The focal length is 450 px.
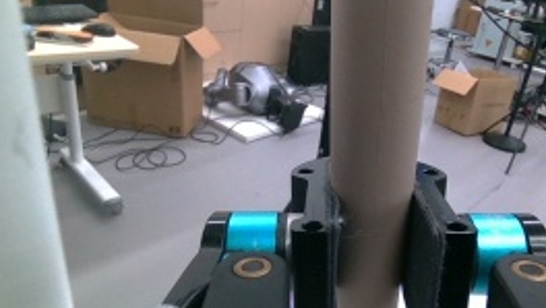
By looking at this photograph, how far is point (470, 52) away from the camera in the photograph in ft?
14.30

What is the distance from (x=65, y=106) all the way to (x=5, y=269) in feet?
6.26

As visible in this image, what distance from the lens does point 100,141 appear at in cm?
229.9

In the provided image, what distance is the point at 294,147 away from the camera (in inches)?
96.10

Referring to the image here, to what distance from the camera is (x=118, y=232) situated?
1650mm

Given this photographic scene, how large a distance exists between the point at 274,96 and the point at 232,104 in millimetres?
270

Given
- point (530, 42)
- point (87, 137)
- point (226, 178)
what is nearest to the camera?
point (226, 178)

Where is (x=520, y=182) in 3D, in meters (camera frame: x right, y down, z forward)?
(1.379, 0.160, 2.366)

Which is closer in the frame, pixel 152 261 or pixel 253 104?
pixel 152 261

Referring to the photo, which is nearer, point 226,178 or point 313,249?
point 313,249

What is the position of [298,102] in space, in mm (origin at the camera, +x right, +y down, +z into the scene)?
(155, -295, 2600)

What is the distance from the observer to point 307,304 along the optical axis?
0.259 feet

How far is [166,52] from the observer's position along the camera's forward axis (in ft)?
7.12

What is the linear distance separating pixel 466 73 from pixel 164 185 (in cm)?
201.9

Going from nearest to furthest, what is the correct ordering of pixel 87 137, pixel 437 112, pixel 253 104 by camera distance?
pixel 87 137, pixel 253 104, pixel 437 112

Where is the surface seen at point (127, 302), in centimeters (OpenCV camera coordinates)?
(-42.3, 43.8, 134.3)

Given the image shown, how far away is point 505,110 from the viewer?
3.00 meters

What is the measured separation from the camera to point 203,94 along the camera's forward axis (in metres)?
2.76

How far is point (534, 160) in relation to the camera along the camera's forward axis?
2669 mm

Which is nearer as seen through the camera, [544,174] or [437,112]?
[544,174]

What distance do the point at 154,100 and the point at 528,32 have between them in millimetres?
2985

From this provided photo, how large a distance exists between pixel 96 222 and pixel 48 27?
68.6 cm
